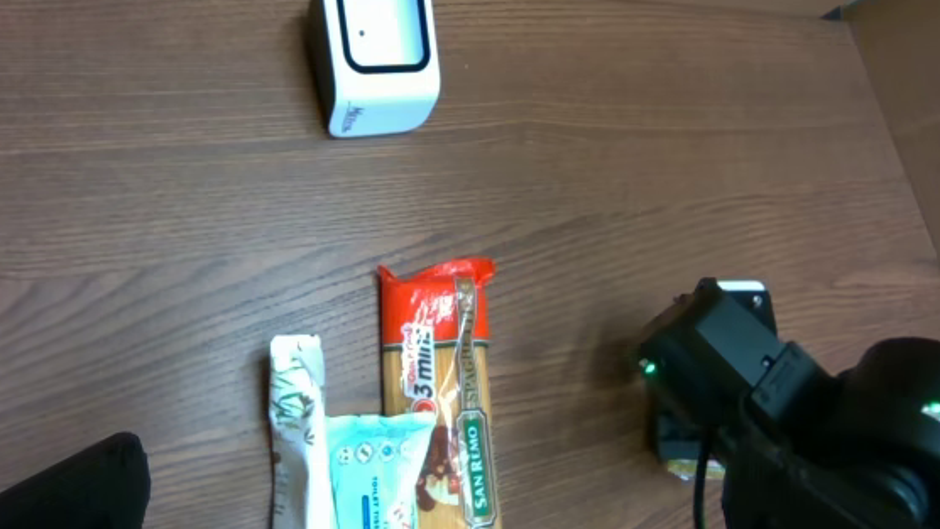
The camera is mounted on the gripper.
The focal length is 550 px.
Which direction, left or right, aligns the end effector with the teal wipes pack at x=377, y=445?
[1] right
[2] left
2
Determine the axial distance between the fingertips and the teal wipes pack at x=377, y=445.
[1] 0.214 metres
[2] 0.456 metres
1
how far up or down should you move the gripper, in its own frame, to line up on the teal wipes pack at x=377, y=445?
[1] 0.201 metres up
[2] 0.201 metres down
2
